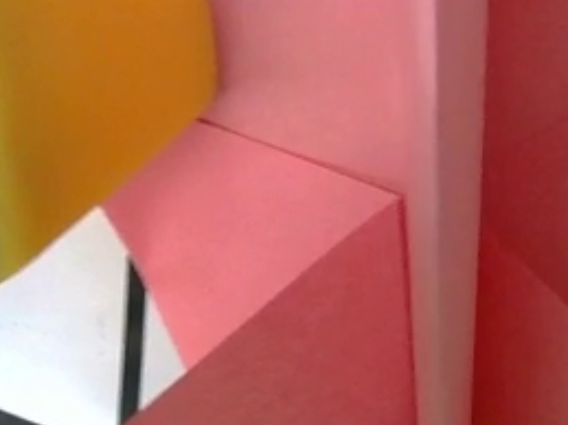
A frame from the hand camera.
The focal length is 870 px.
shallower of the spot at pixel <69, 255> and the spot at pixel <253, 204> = spot at pixel <253, 204>
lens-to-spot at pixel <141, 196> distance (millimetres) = 118
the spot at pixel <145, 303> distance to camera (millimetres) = 122
